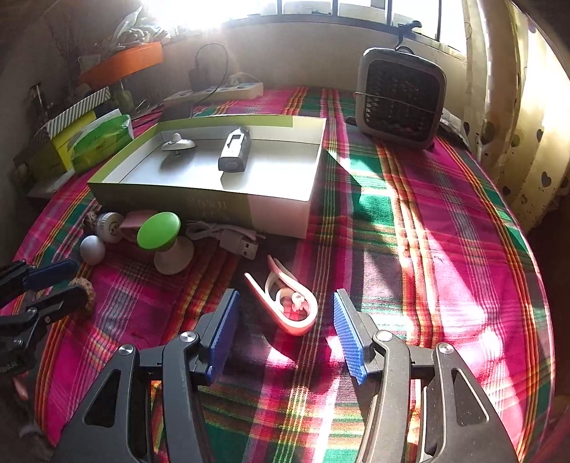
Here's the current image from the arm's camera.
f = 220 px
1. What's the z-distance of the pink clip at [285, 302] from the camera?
118 millimeters
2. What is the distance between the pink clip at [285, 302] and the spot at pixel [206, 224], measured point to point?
81 millimeters
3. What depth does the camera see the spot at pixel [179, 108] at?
380 millimeters
